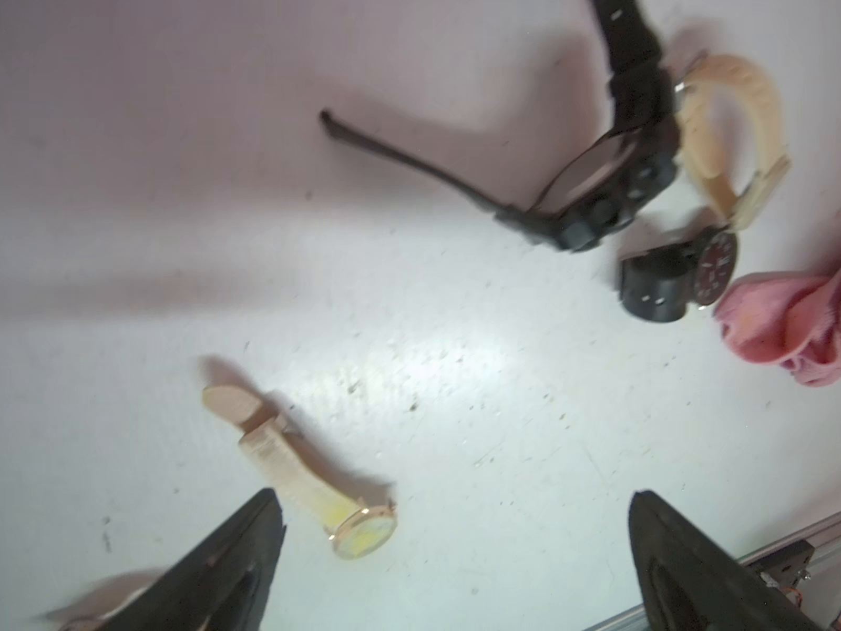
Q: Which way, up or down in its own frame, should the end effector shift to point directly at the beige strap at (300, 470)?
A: down
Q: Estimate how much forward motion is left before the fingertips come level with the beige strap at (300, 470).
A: 5.0 cm
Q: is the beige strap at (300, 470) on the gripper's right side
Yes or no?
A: no
